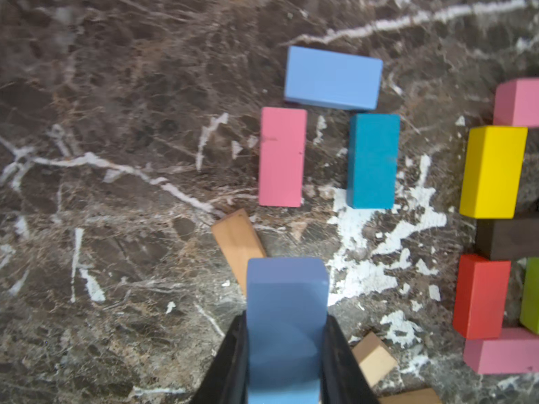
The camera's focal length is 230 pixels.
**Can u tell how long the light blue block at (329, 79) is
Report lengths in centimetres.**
6

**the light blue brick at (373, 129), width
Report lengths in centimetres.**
3

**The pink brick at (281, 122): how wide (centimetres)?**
3

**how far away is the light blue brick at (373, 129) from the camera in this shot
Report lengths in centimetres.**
15

